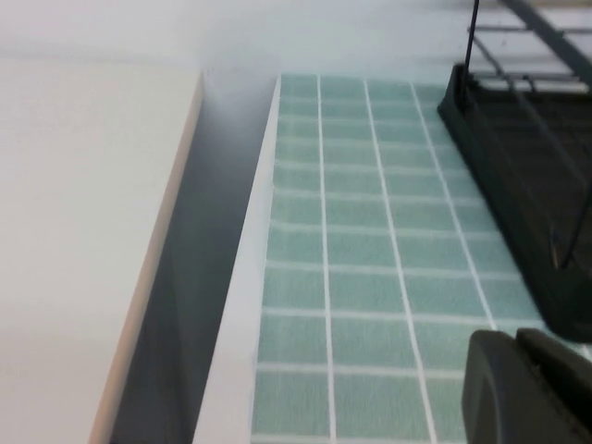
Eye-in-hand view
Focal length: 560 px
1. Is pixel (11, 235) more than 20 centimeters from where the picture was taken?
Yes
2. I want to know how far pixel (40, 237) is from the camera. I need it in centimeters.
39.0 centimeters
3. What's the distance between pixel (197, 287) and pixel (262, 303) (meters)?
0.487 meters
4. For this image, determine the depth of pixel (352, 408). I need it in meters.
0.292 meters
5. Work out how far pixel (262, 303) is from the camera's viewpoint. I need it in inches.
13.7 inches
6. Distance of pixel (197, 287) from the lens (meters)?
0.818 meters
